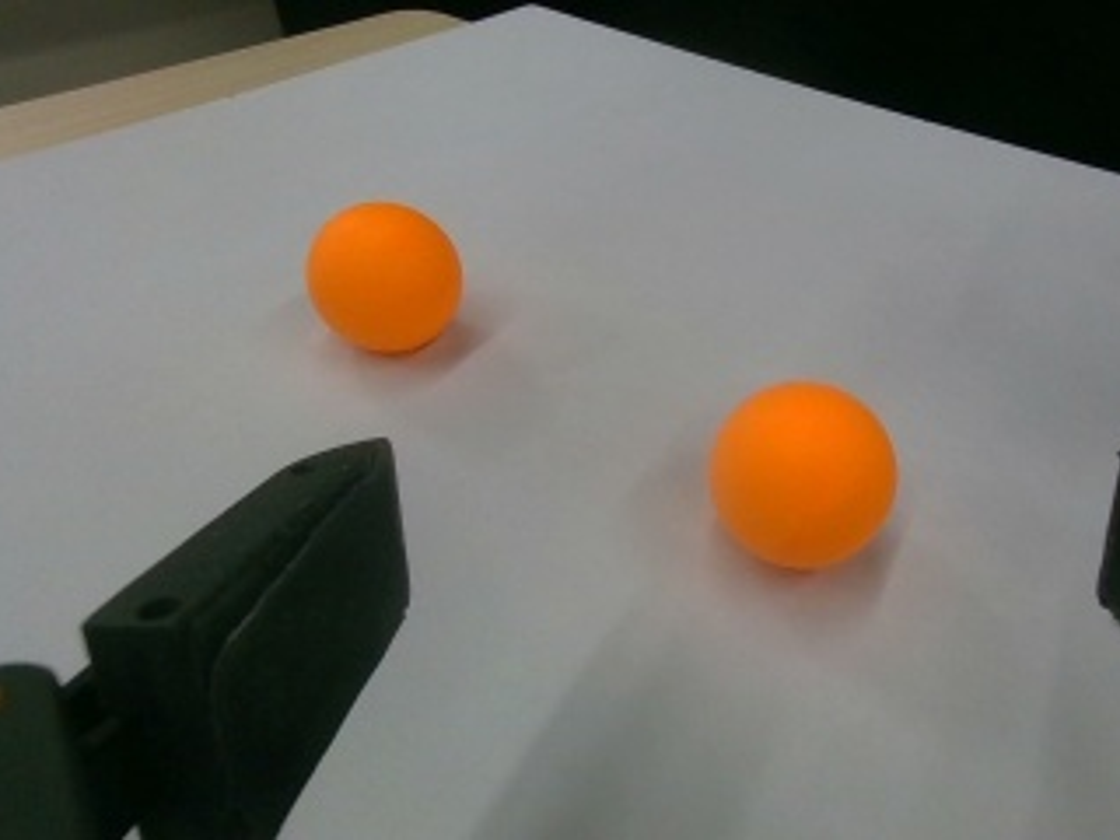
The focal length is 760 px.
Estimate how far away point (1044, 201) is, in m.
0.33
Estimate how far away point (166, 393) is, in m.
0.19
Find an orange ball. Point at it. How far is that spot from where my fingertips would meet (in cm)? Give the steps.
Where the fingertips would meet: pixel (740, 471), depth: about 11.4 cm
Orange ball: pixel (803, 453), depth: about 14.9 cm
Ahead = object depth - fingertip depth = 14.9 - 11.4 = 3.5 cm
Right of the fingertips: about 1.5 cm
Down from the fingertips: about -0.1 cm
Straight-line distance = sqrt(ahead^2 + right^2 + down^2) = sqrt(3.5^2 + 1.5^2 + (-0.1)^2) = 3.8 cm
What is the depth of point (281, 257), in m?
0.24
